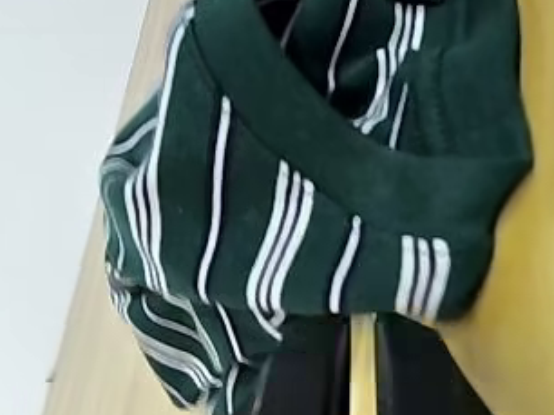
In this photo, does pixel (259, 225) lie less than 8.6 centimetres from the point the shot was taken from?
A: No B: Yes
A
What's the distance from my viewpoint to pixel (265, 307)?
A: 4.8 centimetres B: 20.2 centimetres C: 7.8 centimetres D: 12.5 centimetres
D
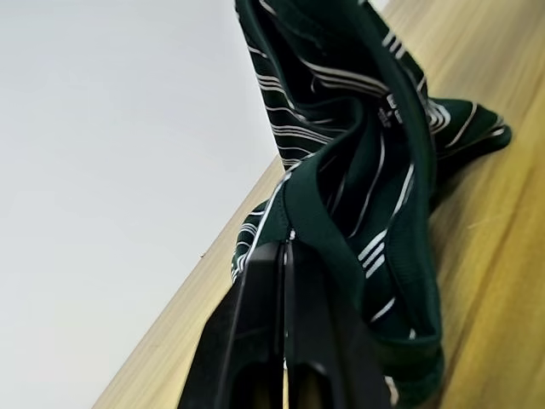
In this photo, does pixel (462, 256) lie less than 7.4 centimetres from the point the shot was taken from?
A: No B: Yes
A
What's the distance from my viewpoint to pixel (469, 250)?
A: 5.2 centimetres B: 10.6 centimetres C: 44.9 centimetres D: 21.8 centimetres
B
